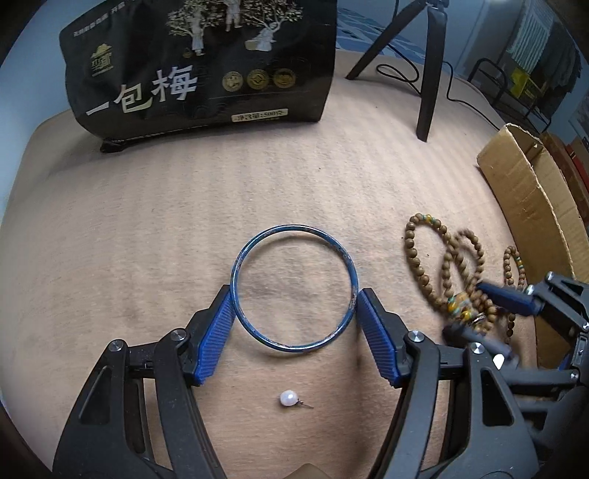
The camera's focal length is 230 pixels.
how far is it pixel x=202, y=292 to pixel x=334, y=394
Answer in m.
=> 0.091 meters
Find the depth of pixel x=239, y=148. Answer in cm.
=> 16.5 centimeters
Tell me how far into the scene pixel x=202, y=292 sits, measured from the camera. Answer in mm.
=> 116 millimeters
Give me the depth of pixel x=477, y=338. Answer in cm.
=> 9.1 centimeters
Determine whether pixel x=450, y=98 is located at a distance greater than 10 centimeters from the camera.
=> yep
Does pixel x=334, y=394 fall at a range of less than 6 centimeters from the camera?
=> nope
